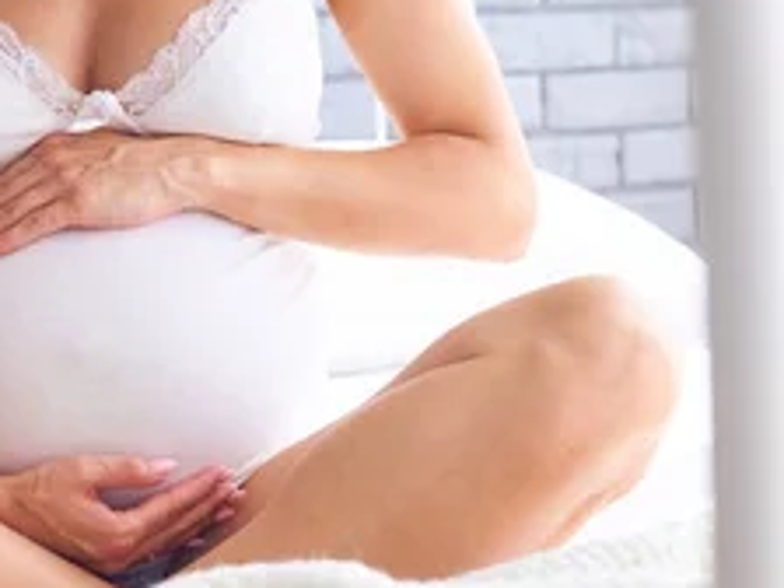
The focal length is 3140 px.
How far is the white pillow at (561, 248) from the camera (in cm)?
278.4
